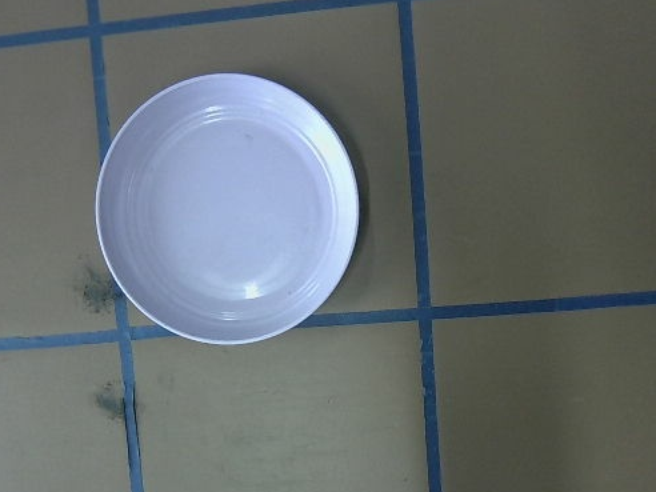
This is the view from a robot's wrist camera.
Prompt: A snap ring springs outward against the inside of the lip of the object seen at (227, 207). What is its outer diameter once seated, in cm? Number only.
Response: 19

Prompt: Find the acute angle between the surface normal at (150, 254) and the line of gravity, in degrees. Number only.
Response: 23

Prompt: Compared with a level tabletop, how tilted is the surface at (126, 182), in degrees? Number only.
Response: 37

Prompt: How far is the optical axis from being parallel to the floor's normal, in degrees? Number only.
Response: 6

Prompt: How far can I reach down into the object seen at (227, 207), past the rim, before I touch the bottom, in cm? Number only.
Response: 2

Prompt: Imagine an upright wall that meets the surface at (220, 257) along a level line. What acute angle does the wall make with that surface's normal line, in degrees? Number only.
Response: 1

